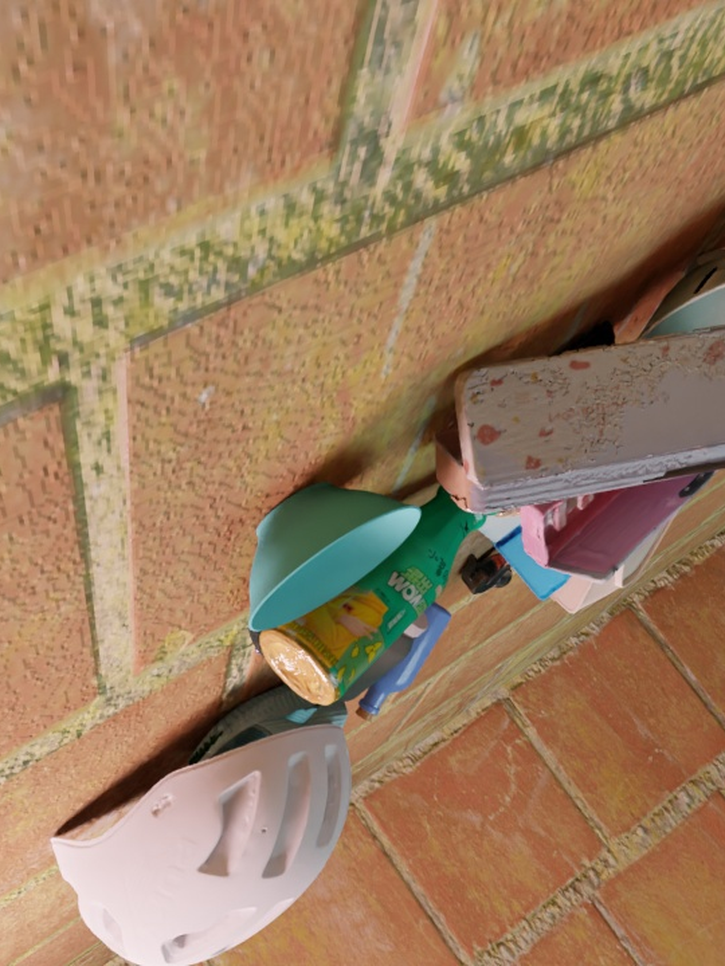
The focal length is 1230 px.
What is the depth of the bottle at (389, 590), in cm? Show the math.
Edges: (279, 679), (484, 518)
Real span: about 17.9 cm
Apparent span = sqrt((484 - 279)^2 + (679 - 518)^2) = 261 px
Distance = focal length * real span / apparent span = 1230 * 17.9 / 261 = 84.4 cm
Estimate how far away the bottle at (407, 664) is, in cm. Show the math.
Edges: (446, 609), (367, 717)
Real span: about 13.1 cm
Apparent span = sqrt((446 - 367)^2 + (717 - 609)^2) = 134 px
Distance = focal length * real span / apparent span = 1230 * 13.1 / 134 = 120.2 cm
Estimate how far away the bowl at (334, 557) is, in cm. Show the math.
Edges: (249, 629), (416, 506)
Real span: about 12.4 cm
Apparent span = sqrt((416 - 249)^2 + (629 - 506)^2) = 207 px
Distance = focal length * real span / apparent span = 1230 * 12.4 / 207 = 73.7 cm
